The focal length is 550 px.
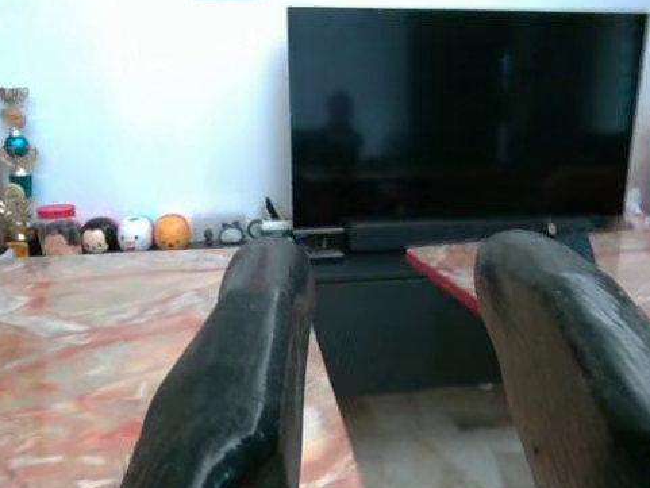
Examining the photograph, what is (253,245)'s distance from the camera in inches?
3.73

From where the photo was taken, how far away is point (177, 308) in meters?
0.71

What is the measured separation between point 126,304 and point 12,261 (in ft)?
1.24

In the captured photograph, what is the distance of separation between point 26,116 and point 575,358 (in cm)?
180.8

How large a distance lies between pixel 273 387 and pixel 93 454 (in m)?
0.41

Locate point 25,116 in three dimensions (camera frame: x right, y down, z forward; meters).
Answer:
(-0.893, -0.378, 1.573)

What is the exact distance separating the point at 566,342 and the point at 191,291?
29.75 inches

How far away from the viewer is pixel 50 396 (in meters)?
0.49

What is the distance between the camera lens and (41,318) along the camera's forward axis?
68.5cm

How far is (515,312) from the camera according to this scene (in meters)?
0.09

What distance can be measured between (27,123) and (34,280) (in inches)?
36.92

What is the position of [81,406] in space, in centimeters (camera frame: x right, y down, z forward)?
(-22.1, 14.6, 47.4)

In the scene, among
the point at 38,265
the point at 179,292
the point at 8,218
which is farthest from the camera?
the point at 8,218

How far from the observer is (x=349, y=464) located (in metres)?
0.39

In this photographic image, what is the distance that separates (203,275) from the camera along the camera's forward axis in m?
0.87

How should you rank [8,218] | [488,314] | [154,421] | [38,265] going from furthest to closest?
[8,218] → [38,265] → [488,314] → [154,421]

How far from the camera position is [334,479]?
370 millimetres

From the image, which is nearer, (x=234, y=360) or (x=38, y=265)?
(x=234, y=360)

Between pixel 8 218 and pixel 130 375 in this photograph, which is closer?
pixel 130 375

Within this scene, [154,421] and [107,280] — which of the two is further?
[107,280]

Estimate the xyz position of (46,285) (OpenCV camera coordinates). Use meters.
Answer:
(-0.433, 0.064, 0.818)

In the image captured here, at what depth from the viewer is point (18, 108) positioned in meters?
1.55
